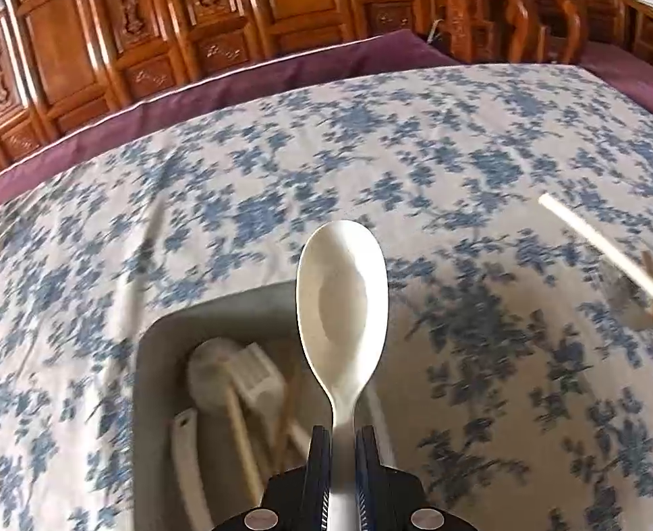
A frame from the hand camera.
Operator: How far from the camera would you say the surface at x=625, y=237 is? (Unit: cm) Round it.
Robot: 29cm
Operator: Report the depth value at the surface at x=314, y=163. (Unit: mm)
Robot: 415mm
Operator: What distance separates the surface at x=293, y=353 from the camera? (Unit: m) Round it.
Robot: 0.26m
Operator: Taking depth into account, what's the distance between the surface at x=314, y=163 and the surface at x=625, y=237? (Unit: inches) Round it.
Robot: 12in
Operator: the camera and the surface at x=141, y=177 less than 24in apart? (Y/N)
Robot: Y
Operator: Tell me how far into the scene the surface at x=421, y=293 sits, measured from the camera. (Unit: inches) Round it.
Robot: 11in
